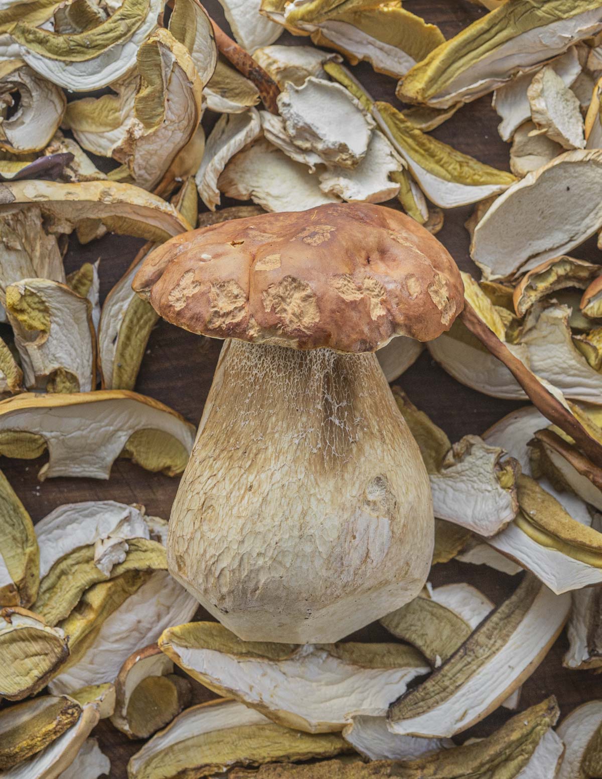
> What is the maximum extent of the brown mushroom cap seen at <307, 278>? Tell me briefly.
9.3cm.
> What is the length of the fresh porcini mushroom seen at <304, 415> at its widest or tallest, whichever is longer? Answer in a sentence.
I'd put the fresh porcini mushroom seen at <304, 415> at 13.6cm.
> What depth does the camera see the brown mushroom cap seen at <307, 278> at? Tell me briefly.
Roughly 24.7cm.
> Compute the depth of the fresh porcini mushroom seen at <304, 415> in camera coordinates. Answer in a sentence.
Its depth is about 27.7cm.
